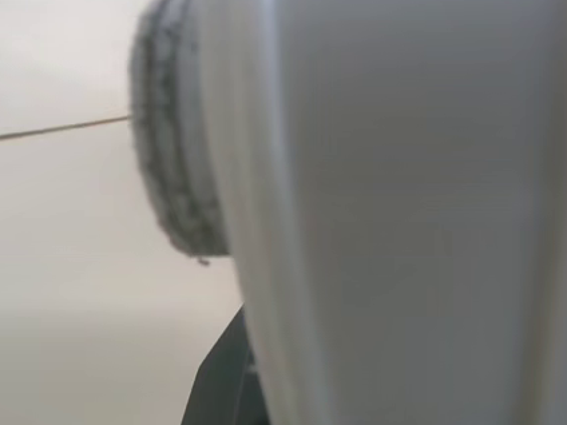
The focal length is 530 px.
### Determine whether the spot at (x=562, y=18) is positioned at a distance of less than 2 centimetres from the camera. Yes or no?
No.

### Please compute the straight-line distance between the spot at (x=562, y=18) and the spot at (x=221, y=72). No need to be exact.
3 centimetres.

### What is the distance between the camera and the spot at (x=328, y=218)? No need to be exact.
5 centimetres.

